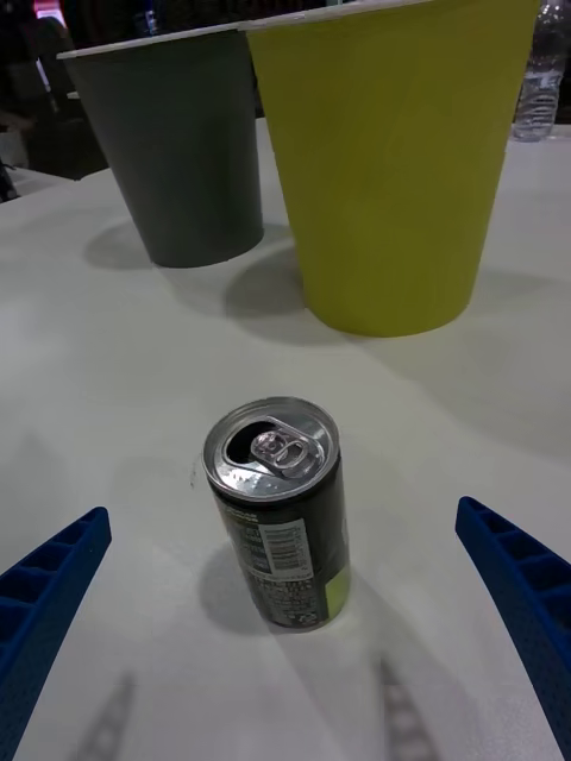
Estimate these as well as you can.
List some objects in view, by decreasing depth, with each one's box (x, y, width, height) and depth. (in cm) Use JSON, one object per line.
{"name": "clear plastic bottle", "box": [512, 0, 57, 141], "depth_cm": 74.4}
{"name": "gray paper bucket", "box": [61, 25, 202, 243], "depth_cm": 45.4}
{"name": "yellow paper bucket", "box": [243, 0, 295, 337], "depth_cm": 28.1}
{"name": "black metal can", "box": [203, 397, 147, 232], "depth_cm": 17.0}

